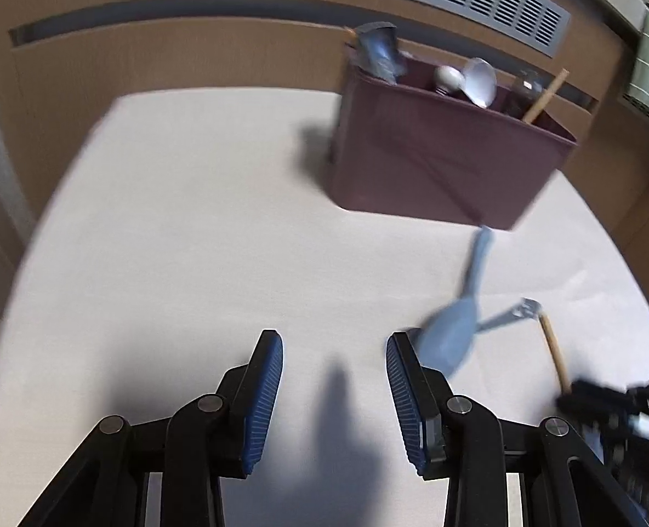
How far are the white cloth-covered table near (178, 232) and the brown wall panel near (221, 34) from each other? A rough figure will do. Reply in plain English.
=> About 25 cm, straight-line.
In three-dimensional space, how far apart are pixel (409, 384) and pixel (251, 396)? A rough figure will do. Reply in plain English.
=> It comes to 4 cm.
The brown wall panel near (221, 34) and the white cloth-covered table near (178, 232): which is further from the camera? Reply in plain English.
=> The brown wall panel, I'd say.
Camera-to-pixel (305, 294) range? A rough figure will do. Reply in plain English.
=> It's roughly 20 cm from the lens.
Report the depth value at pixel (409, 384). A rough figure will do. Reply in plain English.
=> Maybe 9 cm.
